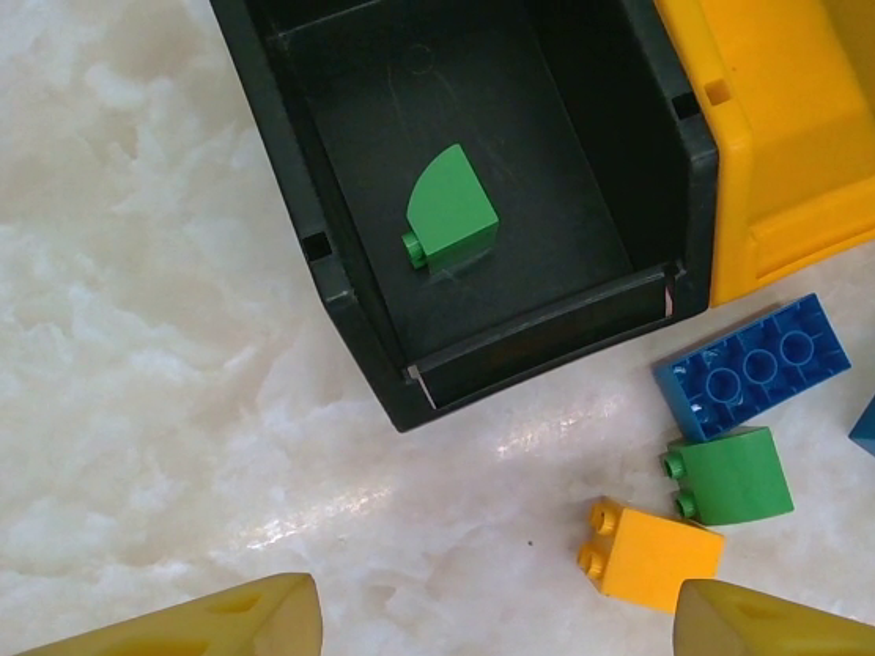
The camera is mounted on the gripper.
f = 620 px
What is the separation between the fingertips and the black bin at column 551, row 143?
20.8 cm.
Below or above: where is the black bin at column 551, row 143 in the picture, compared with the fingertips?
Above.
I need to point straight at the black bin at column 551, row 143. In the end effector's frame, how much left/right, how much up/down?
Right: 2.2 cm, up: 4.9 cm.
